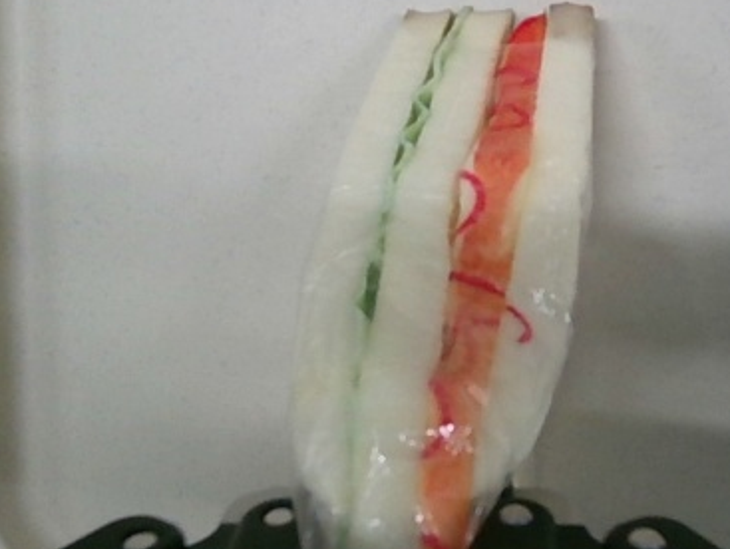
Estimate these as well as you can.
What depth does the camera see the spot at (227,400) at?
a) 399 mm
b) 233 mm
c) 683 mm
b
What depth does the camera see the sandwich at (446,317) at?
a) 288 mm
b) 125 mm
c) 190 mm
b
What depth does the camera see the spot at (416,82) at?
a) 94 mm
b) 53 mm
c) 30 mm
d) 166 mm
d
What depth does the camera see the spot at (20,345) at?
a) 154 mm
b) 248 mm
b
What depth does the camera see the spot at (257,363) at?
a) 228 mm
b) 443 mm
a
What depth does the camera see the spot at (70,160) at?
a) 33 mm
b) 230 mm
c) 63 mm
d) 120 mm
b
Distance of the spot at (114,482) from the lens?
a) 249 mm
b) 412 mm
a
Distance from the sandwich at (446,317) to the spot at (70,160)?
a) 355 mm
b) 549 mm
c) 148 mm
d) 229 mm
c
